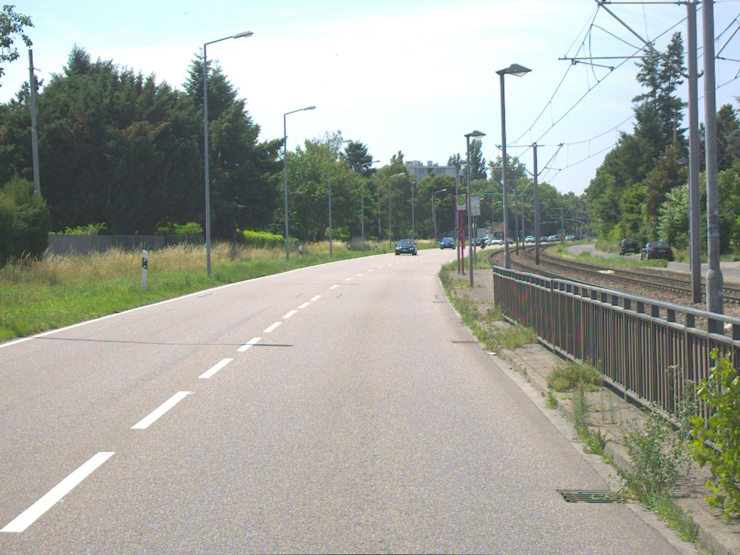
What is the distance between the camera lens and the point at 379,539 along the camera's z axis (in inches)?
316

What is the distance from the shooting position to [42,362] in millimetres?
18618

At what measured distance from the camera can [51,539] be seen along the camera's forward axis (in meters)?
7.90

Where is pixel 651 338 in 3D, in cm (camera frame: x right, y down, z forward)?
(233, 50, 1310)

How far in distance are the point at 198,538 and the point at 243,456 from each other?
10.1ft

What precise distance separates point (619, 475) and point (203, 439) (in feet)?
10.7

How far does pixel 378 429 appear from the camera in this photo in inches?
488

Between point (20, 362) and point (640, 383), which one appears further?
point (20, 362)

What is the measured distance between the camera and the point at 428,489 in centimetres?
965

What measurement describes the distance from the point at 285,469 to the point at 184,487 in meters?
0.92

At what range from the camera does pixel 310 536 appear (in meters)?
7.99

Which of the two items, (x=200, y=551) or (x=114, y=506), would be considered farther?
(x=114, y=506)

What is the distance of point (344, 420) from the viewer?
1294 centimetres

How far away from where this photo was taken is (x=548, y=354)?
61.9ft

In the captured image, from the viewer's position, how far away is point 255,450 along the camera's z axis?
11180 mm

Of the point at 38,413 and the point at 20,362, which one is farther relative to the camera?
the point at 20,362

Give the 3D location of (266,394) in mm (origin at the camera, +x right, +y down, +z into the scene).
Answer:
(-974, 1095, 14898)

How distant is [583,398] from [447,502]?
5.14 meters

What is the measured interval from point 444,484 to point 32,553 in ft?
10.2

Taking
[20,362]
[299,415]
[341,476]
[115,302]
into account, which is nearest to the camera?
[341,476]

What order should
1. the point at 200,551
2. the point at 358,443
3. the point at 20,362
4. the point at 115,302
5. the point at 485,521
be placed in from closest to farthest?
the point at 200,551 < the point at 485,521 < the point at 358,443 < the point at 20,362 < the point at 115,302

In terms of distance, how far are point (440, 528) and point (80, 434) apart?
175 inches

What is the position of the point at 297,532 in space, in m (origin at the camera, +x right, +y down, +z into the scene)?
(-0.38, 1.31, 8.21)
